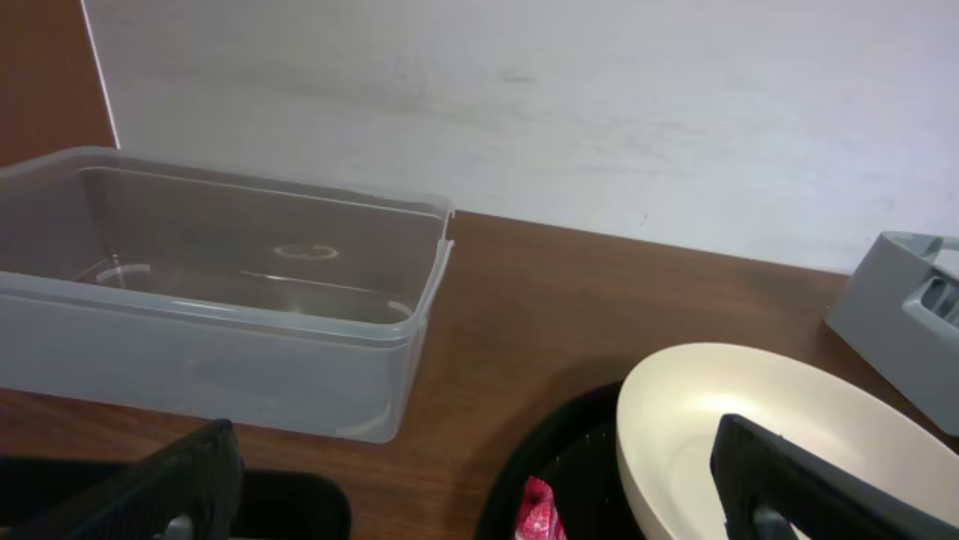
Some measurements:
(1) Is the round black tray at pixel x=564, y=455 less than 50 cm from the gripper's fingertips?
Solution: Yes.
